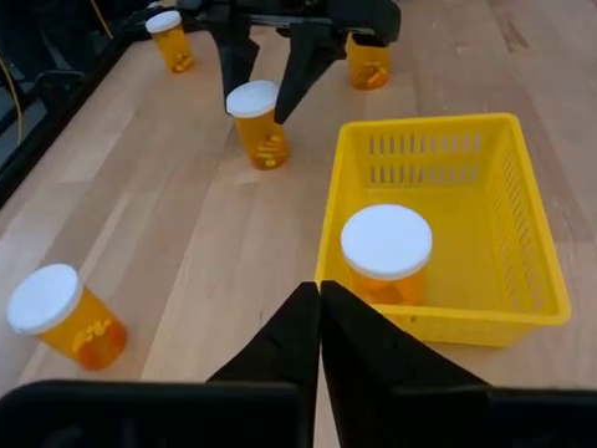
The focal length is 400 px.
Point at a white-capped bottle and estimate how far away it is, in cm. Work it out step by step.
Location: (256, 122)
Edge pixels: (249, 82), (263, 168)
Apparent span = √((263 - 249)² + (168 - 82)²) = 87 px
True span ≈ 7.3 cm
Depth = focal length × true span / apparent span = 400 × 7.3 / 87 = 33.6 cm
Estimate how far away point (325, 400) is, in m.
0.22
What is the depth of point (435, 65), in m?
0.41
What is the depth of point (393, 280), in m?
0.20
